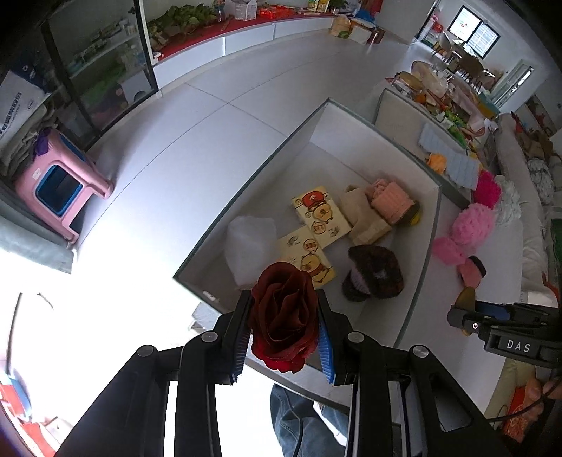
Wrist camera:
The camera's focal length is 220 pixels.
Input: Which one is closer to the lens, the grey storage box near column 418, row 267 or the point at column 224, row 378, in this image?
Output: The point at column 224, row 378.
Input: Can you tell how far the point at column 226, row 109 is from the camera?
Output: 39.9 inches.
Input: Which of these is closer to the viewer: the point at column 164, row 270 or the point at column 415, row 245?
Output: The point at column 415, row 245.
